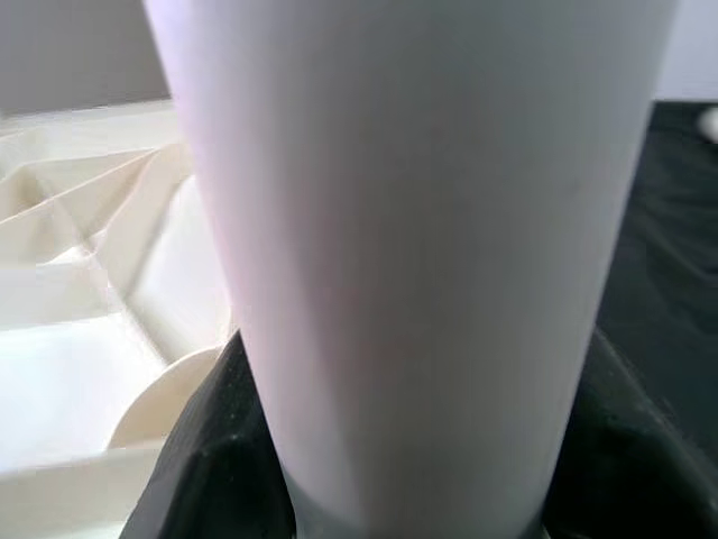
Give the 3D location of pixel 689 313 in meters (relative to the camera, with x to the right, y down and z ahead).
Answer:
(0.179, 0.027, 0.246)

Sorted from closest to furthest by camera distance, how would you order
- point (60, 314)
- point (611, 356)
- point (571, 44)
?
point (571, 44), point (611, 356), point (60, 314)

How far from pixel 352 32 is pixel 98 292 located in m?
0.24

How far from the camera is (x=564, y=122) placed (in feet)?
0.14

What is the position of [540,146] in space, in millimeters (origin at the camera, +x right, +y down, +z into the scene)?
(17, -11, 43)

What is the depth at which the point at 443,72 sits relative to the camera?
0.04m

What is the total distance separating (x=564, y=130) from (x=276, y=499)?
0.186 ft

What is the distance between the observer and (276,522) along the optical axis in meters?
0.06

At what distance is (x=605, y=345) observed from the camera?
0.07 m

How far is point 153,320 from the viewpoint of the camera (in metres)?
0.22

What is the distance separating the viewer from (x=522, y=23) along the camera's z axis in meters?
0.04

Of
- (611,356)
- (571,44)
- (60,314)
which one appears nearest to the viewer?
(571,44)

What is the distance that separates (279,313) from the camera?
0.05 meters

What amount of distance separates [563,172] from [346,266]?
0.079ft

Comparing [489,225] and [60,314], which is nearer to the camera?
[489,225]

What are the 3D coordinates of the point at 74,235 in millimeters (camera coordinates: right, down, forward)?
(-177, -18, 280)

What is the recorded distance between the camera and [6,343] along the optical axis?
8.00 inches

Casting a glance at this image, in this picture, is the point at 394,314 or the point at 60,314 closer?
the point at 394,314

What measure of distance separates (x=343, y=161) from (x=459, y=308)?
0.80 inches

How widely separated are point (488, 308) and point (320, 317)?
19mm

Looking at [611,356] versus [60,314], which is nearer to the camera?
[611,356]

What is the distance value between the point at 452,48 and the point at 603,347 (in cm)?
4.9

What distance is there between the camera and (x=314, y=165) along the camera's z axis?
0.147ft
